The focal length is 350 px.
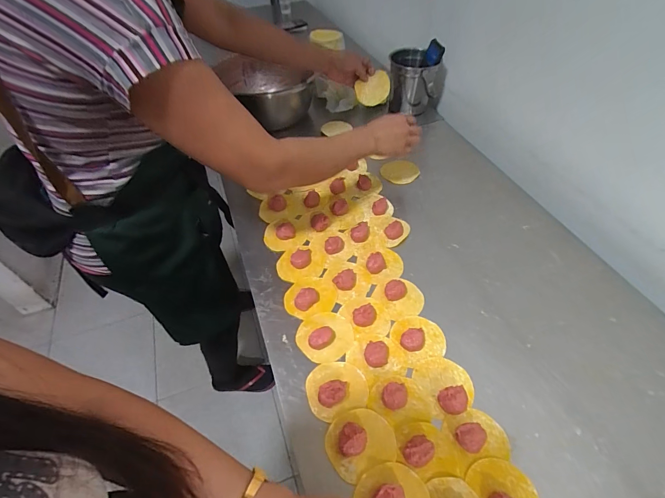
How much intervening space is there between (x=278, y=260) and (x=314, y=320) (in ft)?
0.437

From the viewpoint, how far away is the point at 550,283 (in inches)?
23.10

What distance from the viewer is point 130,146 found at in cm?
50.7

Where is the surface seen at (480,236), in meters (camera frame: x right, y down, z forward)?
(0.279, -0.024, 0.658)

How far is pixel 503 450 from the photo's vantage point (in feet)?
1.424

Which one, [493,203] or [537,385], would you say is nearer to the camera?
[537,385]

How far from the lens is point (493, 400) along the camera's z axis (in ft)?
1.557

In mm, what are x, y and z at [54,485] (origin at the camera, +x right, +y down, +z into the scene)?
(-135, 115, 169)

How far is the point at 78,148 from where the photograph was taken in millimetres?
488

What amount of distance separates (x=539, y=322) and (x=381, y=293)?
0.245m

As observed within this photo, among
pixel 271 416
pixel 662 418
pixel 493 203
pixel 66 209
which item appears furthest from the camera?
pixel 271 416

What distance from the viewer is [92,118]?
1.487 feet

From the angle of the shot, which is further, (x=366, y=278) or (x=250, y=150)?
(x=366, y=278)

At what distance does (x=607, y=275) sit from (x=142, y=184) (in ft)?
2.679

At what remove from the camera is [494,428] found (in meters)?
0.449

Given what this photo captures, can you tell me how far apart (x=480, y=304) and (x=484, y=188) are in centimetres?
29.5

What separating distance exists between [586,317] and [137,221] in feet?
2.431

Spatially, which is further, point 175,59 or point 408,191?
point 408,191

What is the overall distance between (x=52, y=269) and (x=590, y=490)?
6.121 ft

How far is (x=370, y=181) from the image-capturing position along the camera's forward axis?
0.760 m

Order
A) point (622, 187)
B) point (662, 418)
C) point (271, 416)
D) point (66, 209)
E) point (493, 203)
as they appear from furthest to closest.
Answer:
point (271, 416), point (493, 203), point (622, 187), point (66, 209), point (662, 418)

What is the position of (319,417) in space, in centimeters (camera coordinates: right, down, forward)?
(-1.7, 22.6, 46.7)

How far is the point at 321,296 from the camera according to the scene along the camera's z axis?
0.588 metres
